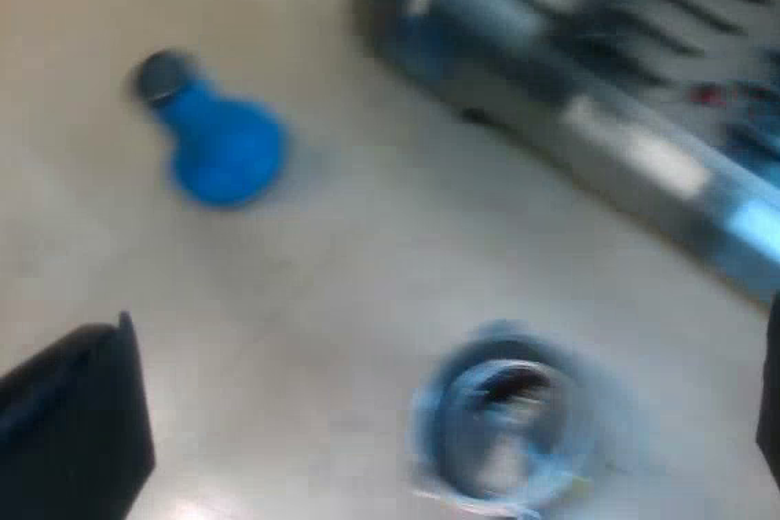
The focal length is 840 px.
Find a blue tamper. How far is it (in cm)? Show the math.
Position in the image: (213, 142)
Edges: (134, 88), (272, 184)
Apparent span = sqrt((272 - 134)^2 + (184 - 88)^2) = 168 px
Real span: about 7.1 cm
Distance from the camera = focal length * real span / apparent span = 840 * 7.1 / 168 = 35.5 cm
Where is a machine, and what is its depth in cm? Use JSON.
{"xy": [647, 156], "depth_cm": 29.4}
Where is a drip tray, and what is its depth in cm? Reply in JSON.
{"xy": [619, 25], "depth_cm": 31.0}
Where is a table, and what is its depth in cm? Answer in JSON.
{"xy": [344, 273], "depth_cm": 34.8}
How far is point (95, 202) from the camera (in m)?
0.381
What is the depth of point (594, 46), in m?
0.308
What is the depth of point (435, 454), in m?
0.278
